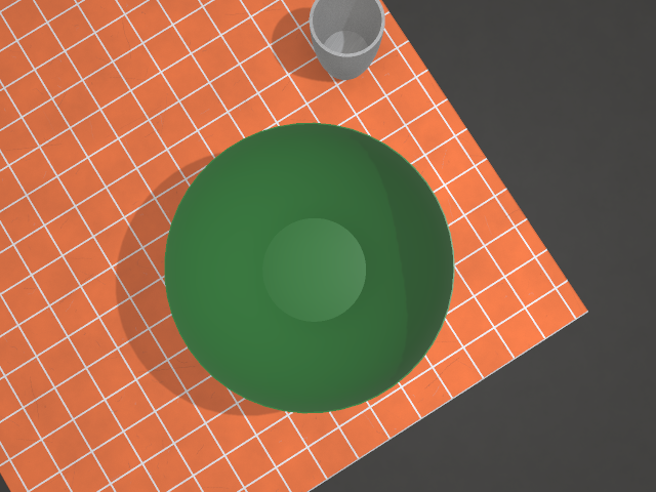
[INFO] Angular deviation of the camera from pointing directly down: 4°
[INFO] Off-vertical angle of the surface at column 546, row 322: 90°
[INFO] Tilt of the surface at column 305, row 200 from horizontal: 50°
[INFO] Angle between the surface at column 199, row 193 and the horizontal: 77°
